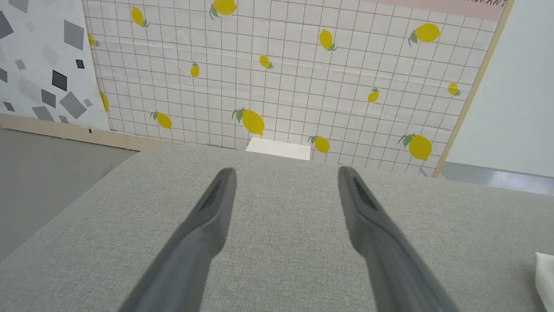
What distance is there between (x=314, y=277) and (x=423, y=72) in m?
0.791

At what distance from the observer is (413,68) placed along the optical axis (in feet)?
2.634

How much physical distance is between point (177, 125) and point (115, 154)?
0.318 m

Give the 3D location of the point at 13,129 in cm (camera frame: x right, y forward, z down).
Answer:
(-119.3, 113.7, -12.0)

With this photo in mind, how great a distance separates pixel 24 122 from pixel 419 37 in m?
1.569

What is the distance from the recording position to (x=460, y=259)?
26.8 cm

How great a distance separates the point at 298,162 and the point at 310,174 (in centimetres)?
4.5

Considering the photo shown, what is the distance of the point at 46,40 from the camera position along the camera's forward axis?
0.905 m

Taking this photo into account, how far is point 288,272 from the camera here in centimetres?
24.6

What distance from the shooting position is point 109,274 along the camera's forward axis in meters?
0.229

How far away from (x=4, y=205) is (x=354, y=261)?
1.107 m

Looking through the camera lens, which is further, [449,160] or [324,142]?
[449,160]

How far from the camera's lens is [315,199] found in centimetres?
35.0

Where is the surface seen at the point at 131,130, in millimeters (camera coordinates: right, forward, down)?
(-588, 1049, -103)

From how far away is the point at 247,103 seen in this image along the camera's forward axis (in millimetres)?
929

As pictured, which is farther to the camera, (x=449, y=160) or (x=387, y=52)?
(x=449, y=160)

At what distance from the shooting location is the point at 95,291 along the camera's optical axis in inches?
8.40

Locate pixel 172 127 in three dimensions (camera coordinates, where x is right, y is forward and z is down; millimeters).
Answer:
(-405, 1016, -112)

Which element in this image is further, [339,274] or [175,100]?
[175,100]

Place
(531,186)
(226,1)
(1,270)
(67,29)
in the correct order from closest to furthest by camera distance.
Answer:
(1,270) → (226,1) → (67,29) → (531,186)

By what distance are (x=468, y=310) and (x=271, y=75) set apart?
78.7cm

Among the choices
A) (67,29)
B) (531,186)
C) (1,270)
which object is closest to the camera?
(1,270)

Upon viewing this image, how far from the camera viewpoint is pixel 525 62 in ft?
2.932
